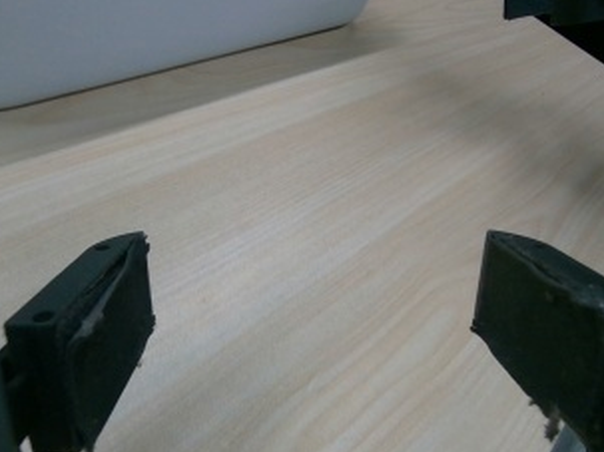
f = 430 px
From where the picture was taken, the surface at (x=98, y=333) is about 7.0 cm away.
From the lens, the surface at (x=361, y=90) is about 30.6 cm away.
The surface at (x=493, y=291) appears at a camera distance of 9.0 cm.
Depth-wise, the surface at (x=290, y=108) exceeds the surface at (x=303, y=291) by 7.7 cm.
From the camera's viewpoint, the closer of the surface at (x=491, y=379) and the surface at (x=371, y=210) is the surface at (x=491, y=379).
The 3D distance between the surface at (x=493, y=291) and the surface at (x=491, y=379) comes to 12.2 cm.
